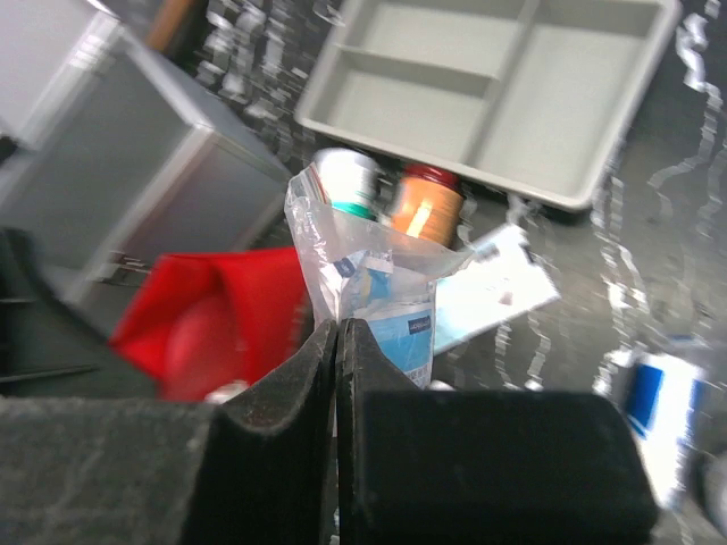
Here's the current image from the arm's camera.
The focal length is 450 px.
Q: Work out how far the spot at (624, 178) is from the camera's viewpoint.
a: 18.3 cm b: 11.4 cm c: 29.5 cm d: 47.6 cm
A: c
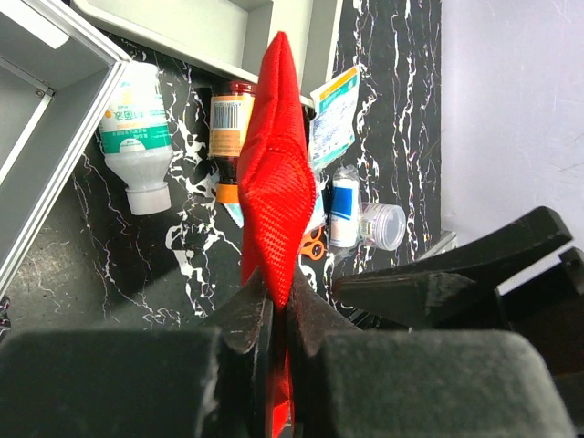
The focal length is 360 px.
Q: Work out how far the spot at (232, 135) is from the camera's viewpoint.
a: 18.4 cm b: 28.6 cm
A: b
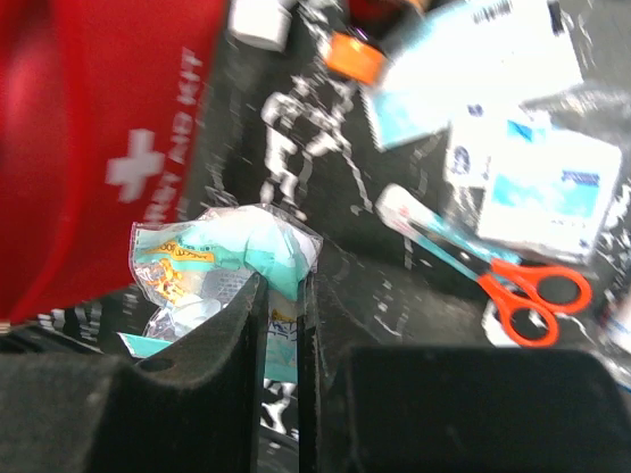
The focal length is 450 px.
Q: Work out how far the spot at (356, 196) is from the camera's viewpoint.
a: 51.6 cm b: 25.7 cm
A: b
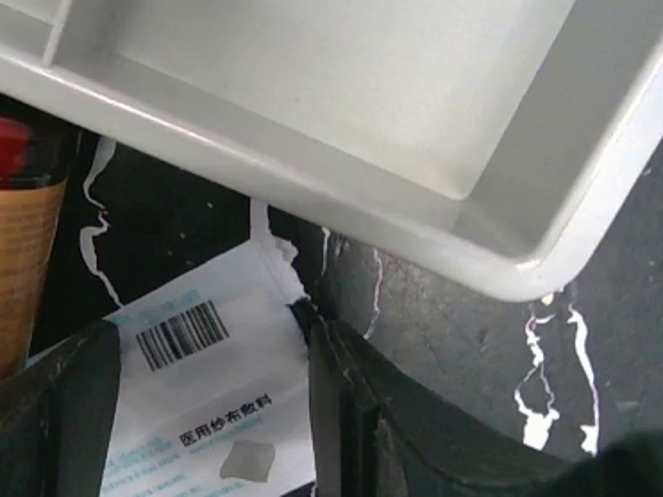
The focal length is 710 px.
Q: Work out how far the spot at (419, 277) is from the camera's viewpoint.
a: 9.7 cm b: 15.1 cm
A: b
